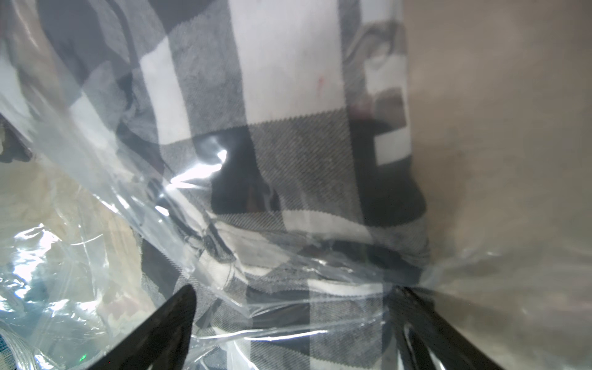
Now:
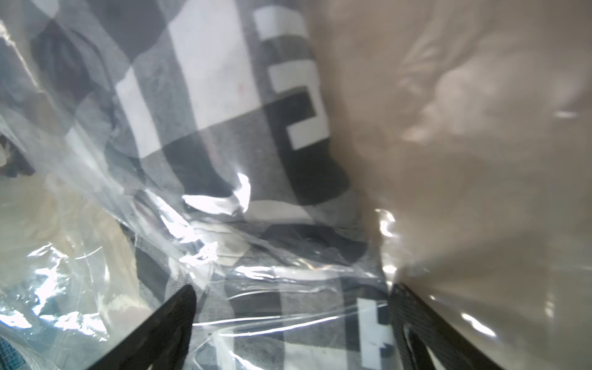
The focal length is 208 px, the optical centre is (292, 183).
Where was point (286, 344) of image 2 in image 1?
[311, 359]
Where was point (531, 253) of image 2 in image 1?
out of view
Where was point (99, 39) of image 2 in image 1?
out of view
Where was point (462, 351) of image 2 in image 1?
on the gripper
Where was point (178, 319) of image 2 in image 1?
on the gripper
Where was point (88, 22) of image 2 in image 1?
out of view
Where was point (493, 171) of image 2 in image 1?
out of view
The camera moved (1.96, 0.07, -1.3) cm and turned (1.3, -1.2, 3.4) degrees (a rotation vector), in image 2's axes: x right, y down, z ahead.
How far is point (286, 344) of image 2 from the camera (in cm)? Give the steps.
Match in image 1: (311, 359)
Lens distortion: small, but non-square pixels can throw off triangulation
Estimated depth ≈ 12.1 cm
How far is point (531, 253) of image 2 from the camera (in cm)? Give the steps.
Match in image 1: out of view, so can't triangulate
Estimated depth ≈ 7.3 cm
